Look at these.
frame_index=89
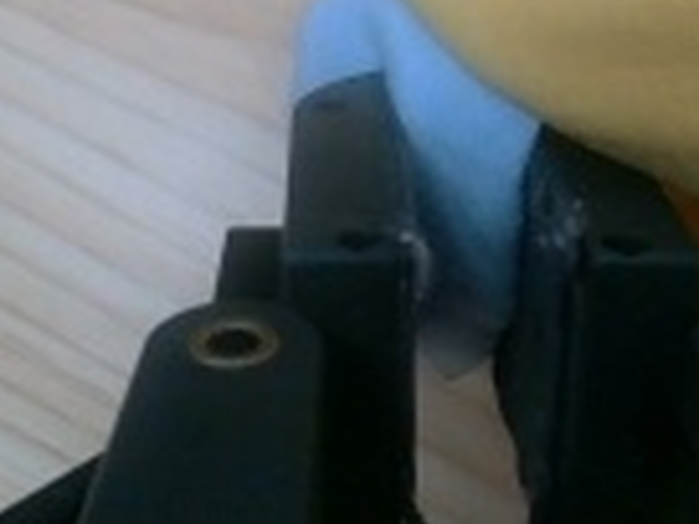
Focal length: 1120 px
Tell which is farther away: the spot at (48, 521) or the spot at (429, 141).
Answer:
spot at (429, 141)
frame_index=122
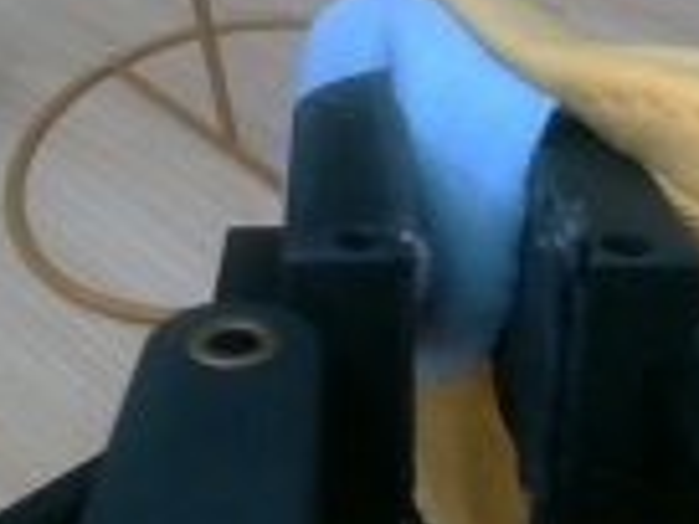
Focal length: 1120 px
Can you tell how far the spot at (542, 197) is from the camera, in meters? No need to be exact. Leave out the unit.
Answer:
0.09
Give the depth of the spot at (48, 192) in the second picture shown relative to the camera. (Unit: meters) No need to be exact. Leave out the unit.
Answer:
0.39
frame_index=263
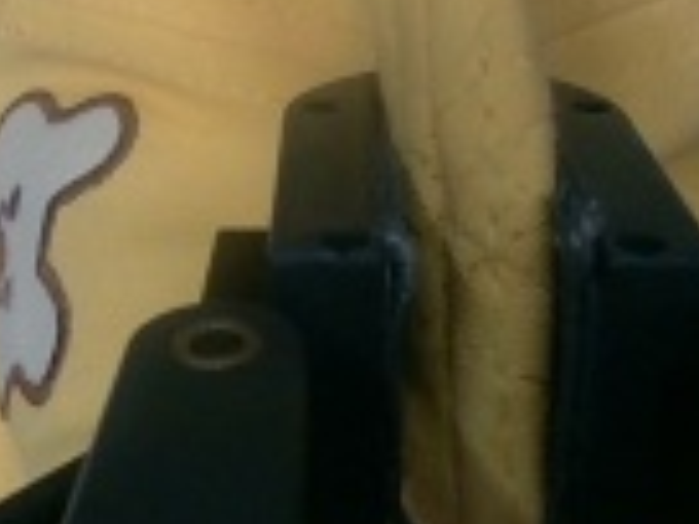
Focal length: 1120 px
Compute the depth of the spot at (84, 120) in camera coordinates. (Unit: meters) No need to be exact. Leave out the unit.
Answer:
0.14
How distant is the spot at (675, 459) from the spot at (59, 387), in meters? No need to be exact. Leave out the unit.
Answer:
0.08
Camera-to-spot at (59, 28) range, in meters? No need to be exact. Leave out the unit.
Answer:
0.15
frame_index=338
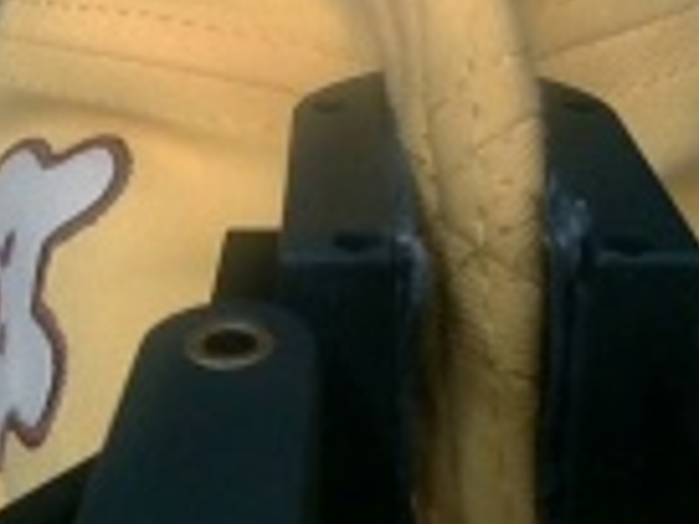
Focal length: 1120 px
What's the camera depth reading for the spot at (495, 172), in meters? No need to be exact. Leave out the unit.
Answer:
0.09
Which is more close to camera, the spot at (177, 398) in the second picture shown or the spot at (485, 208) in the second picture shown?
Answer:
spot at (177, 398) in the second picture shown
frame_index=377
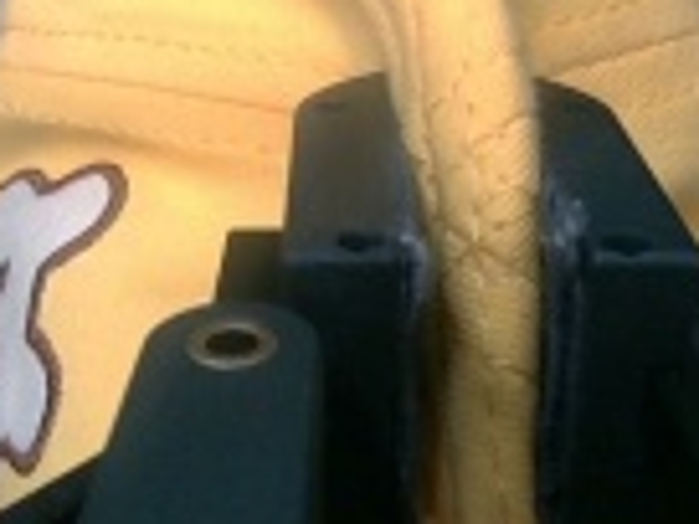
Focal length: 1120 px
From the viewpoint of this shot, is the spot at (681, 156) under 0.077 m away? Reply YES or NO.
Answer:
NO
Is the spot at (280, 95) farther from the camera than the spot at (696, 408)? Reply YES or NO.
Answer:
YES
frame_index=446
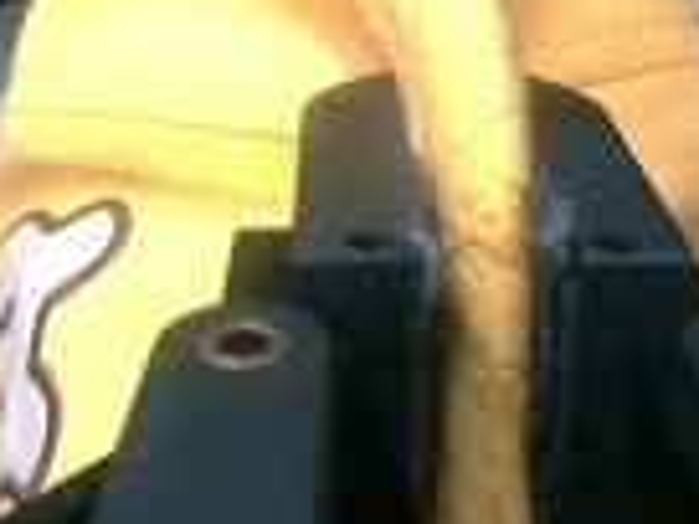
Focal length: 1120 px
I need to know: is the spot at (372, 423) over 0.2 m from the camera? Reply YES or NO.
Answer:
NO
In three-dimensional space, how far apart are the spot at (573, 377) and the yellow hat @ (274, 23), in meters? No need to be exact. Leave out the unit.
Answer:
0.07
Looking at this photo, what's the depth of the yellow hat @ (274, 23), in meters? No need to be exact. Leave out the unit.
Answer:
0.13
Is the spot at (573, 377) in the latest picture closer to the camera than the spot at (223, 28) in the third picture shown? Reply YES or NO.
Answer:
YES
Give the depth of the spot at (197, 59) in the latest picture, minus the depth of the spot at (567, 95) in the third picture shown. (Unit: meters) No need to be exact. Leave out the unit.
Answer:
0.03
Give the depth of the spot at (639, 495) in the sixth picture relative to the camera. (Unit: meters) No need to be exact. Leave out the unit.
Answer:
0.08
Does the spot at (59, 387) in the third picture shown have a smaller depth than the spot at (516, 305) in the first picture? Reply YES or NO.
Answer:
NO
